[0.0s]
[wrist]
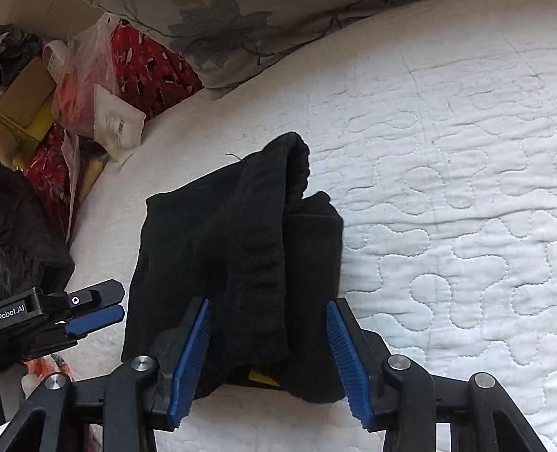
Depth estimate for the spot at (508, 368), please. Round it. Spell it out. Ten centimetres.
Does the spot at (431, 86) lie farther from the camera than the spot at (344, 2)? No.
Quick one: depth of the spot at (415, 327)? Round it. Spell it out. Fourteen centimetres.
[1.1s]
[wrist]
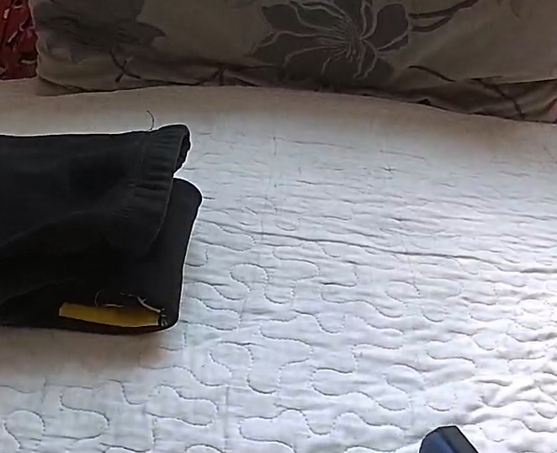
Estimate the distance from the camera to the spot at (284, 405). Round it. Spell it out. Twenty-five centimetres.
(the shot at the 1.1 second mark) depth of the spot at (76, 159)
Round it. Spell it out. Twenty-nine centimetres.
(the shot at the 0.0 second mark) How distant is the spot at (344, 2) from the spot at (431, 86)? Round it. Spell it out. Eighteen centimetres.
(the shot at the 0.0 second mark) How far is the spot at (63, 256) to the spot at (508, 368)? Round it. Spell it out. Seventy centimetres.
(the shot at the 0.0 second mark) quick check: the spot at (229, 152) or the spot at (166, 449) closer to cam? The spot at (166, 449).
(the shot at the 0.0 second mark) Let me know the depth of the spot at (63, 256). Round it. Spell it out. Fifty-three centimetres.
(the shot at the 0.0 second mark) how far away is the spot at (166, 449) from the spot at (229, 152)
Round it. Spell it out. Thirty centimetres.
